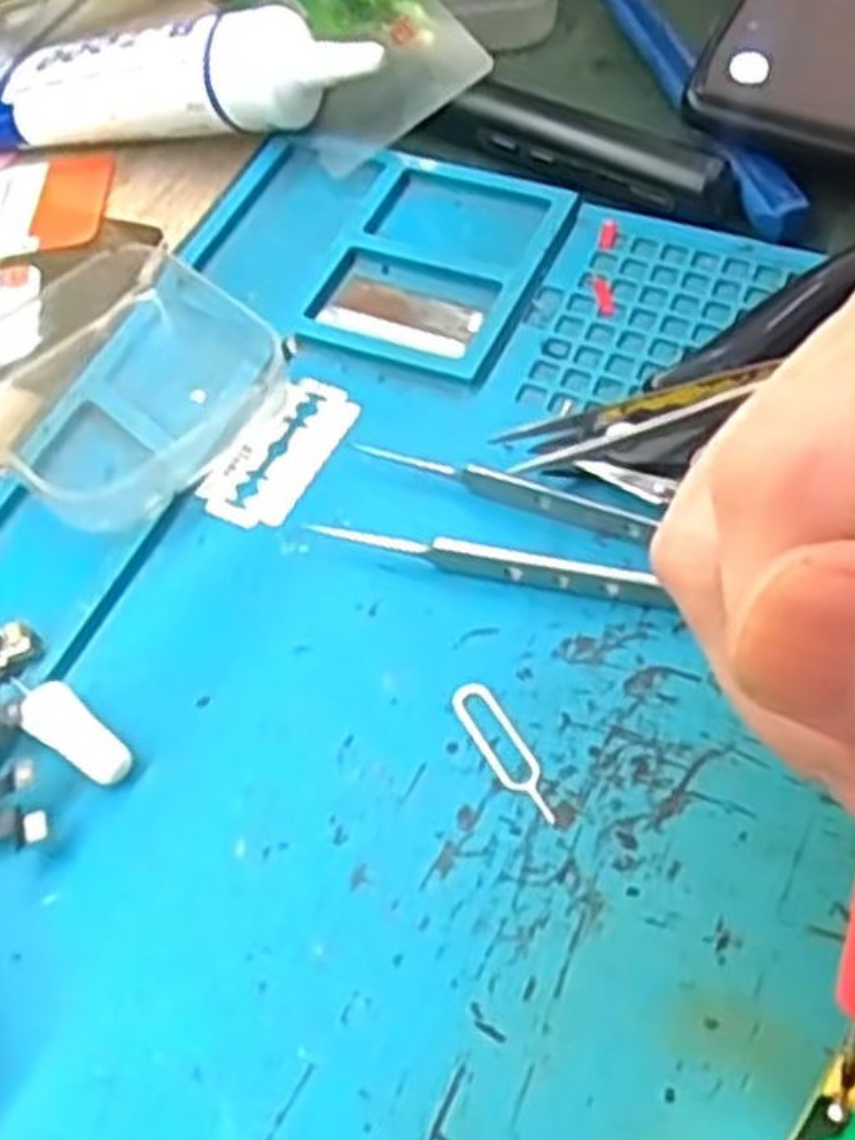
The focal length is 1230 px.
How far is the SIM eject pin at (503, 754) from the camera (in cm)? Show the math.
Edges: (460, 686), (553, 826)
Actual size ~ 3.2 cm
Apparent size = sqrt((553 - 460)**2 + (826 - 686)**2) = 168 px
Distance from the camera = focal length * actual size / apparent size = 1230 * 3.2 / 168 = 23.4 cm
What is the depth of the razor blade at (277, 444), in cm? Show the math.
Edges: (335, 386), (225, 522)
Actual size ~ 4.0 cm
Apparent size = sqrt((335 - 225)**2 + (522 - 386)**2) = 175 px
Distance from the camera = focal length * actual size / apparent size = 1230 * 4.0 / 175 = 28.1 cm
